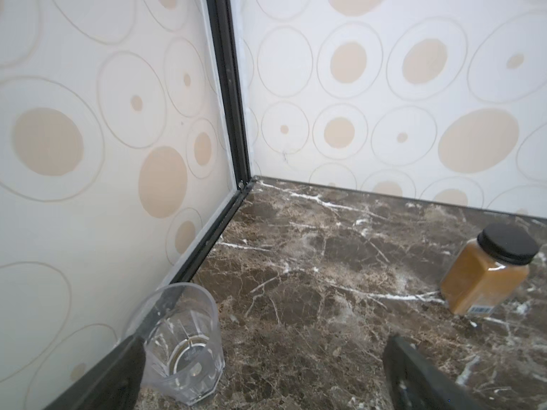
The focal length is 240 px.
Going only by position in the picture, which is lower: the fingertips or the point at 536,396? The point at 536,396
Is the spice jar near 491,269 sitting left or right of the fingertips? Right
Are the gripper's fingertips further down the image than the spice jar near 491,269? Yes
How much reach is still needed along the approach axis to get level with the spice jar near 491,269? 12.4cm
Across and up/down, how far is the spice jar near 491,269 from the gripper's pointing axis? Right by 22.4cm / down by 6.4cm
